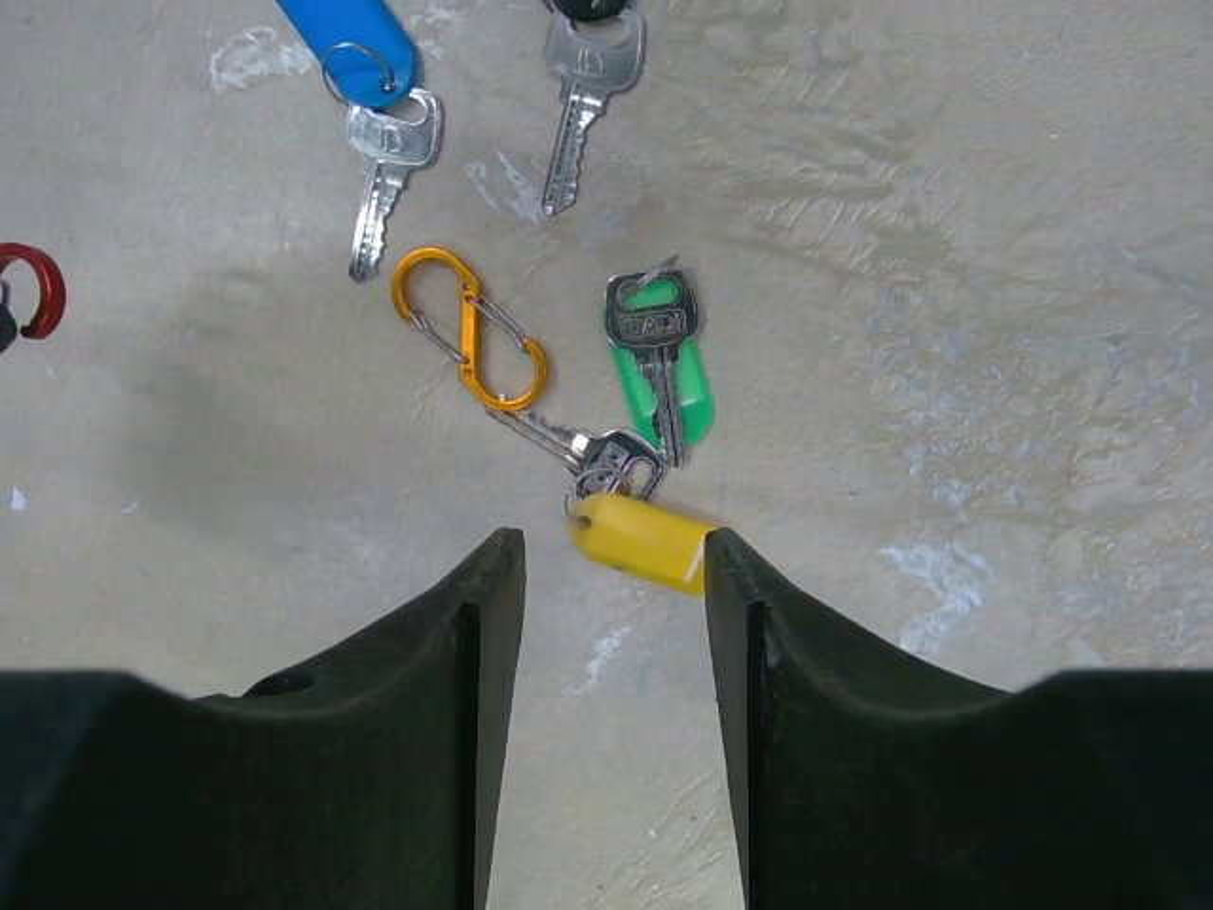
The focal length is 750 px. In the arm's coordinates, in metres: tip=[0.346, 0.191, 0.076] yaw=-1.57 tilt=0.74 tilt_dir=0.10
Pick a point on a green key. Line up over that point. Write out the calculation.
Green key: pixel (696, 406)
Where the gripper would land: (636, 486)
Offset right in the picture ≈ 0.017 m
Offset up in the picture ≈ 0.022 m
Picture right, in the arm's axes = (cos(yaw), sin(yaw)) = (cos(-1.57), sin(-1.57)) = (0.001, -1.000)
Picture up, in the arm's axes = (-sin(yaw), cos(yaw)) = (1.000, 0.001)
Move = offset right * picture right + offset up * picture up = 0.017 * (0.001, -1.000) + 0.022 * (1.000, 0.001) = (0.022, -0.017) m
Target = tip + move = (0.346, 0.191) + (0.022, -0.017) = (0.368, 0.174) m
Distance to move = sqrt(0.022^2 + (-0.017)^2) = 0.028 m
Lined up already (within 0.02 m)? 0.028 >= 0.02, so no
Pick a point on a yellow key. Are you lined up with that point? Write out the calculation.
Yellow key: pixel (630, 535)
Where the gripper would land: (636, 486)
Offset right in the picture ≈ -0.001 m
Offset up in the picture ≈ -0.014 m
Picture right, in the arm's axes = (cos(yaw), sin(yaw)) = (cos(-1.57), sin(-1.57)) = (0.001, -1.000)
Picture up, in the arm's axes = (-sin(yaw), cos(yaw)) = (1.000, 0.001)
Move = offset right * picture right + offset up * picture up = -0.001 * (0.001, -1.000) + (-0.014) * (1.000, 0.001) = (-0.014, 0.001) m
Target = tip + move = (0.346, 0.191) + (-0.014, 0.001) = (0.332, 0.192) m
Distance to move = sqrt((-0.014)^2 + 0.001^2) = 0.014 m
Lined up (within 0.02 m)? 0.014 < 0.02, so yes
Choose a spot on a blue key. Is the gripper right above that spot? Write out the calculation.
Blue key: pixel (361, 42)
Where the gripper would land: (636, 486)
Offset right in the picture ≈ -0.069 m
Offset up in the picture ≈ 0.116 m
Picture right, in the arm's axes = (cos(yaw), sin(yaw)) = (cos(-1.57), sin(-1.57)) = (0.001, -1.000)
Picture up, in the arm's axes = (-sin(yaw), cos(yaw)) = (1.000, 0.001)
Move = offset right * picture right + offset up * picture up = -0.069 * (0.001, -1.000) + 0.116 * (1.000, 0.001) = (0.116, 0.069) m
Target = tip + move = (0.346, 0.191) + (0.116, 0.069) = (0.462, 0.260) m
Distance to move = sqrt(0.116^2 + 0.069^2) = 0.135 m
Lined up (within 0.02 m)? 0.135 >= 0.02, so no
